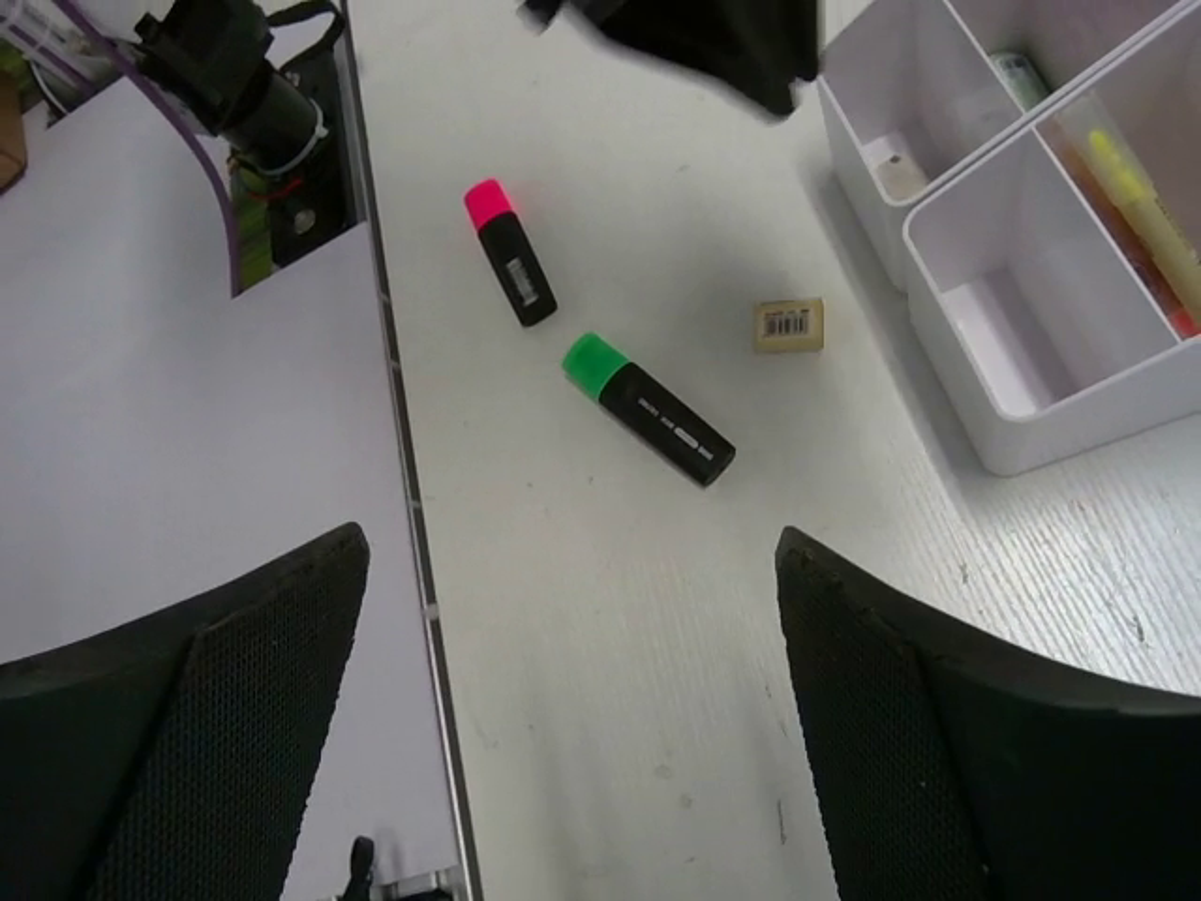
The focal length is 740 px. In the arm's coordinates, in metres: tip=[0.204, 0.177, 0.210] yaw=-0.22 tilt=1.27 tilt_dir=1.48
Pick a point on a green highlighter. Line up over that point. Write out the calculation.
Green highlighter: pixel (648, 406)
Where the gripper would land: (757, 648)
Error right in the picture ≈ -0.043 m
Error up in the picture ≈ 0.116 m
Picture right, in the arm's axes = (cos(yaw), sin(yaw)) = (cos(-0.22), sin(-0.22)) = (0.976, -0.218)
Picture up, in the arm's axes = (-sin(yaw), cos(yaw)) = (0.218, 0.976)
Move = error right * picture right + error up * picture up = -0.043 * (0.976, -0.218) + 0.116 * (0.218, 0.976) = (-0.017, 0.123) m
Goal = tip + move = (0.204, 0.177) + (-0.017, 0.123) = (0.187, 0.300) m
Length of the move = sqrt((-0.017)^2 + 0.123^2) = 0.124 m
Lined up to begin with (within 0.02 m)? 0.124 >= 0.02, so no
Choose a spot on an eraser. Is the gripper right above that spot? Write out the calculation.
Eraser: pixel (789, 325)
Where the gripper would land: (757, 648)
Error right in the picture ≈ 0.028 m
Error up in the picture ≈ 0.147 m
Picture right, in the arm's axes = (cos(yaw), sin(yaw)) = (cos(-0.22), sin(-0.22)) = (0.976, -0.218)
Picture up, in the arm's axes = (-sin(yaw), cos(yaw)) = (0.218, 0.976)
Move = error right * picture right + error up * picture up = 0.028 * (0.976, -0.218) + 0.147 * (0.218, 0.976) = (0.059, 0.137) m
Goal = tip + move = (0.204, 0.177) + (0.059, 0.137) = (0.263, 0.314) m
Length of the move = sqrt(0.059^2 + 0.137^2) = 0.149 m
Lined up (within 0.02 m)? 0.149 >= 0.02, so no
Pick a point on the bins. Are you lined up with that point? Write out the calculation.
Bins: pixel (1023, 453)
Where the gripper would land: (757, 648)
Error right in the picture ≈ 0.112 m
Error up in the picture ≈ 0.064 m
Picture right, in the arm's axes = (cos(yaw), sin(yaw)) = (cos(-0.22), sin(-0.22)) = (0.976, -0.218)
Picture up, in the arm's axes = (-sin(yaw), cos(yaw)) = (0.218, 0.976)
Move = error right * picture right + error up * picture up = 0.112 * (0.976, -0.218) + 0.064 * (0.218, 0.976) = (0.123, 0.038) m
Goal = tip + move = (0.204, 0.177) + (0.123, 0.038) = (0.327, 0.215) m
Length of the move = sqrt(0.123^2 + 0.038^2) = 0.129 m
Lined up (within 0.02 m)? 0.129 >= 0.02, so no
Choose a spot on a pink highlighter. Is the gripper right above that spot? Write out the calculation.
Pink highlighter: pixel (511, 254)
Where the gripper would land: (757, 648)
Error right in the picture ≈ -0.125 m
Error up in the picture ≈ 0.225 m
Picture right, in the arm's axes = (cos(yaw), sin(yaw)) = (cos(-0.22), sin(-0.22)) = (0.976, -0.218)
Picture up, in the arm's axes = (-sin(yaw), cos(yaw)) = (0.218, 0.976)
Move = error right * picture right + error up * picture up = -0.125 * (0.976, -0.218) + 0.225 * (0.218, 0.976) = (-0.073, 0.247) m
Goal = tip + move = (0.204, 0.177) + (-0.073, 0.247) = (0.131, 0.424) m
Length of the move = sqrt((-0.073)^2 + 0.247^2) = 0.258 m
Lined up (within 0.02 m)? 0.258 >= 0.02, so no
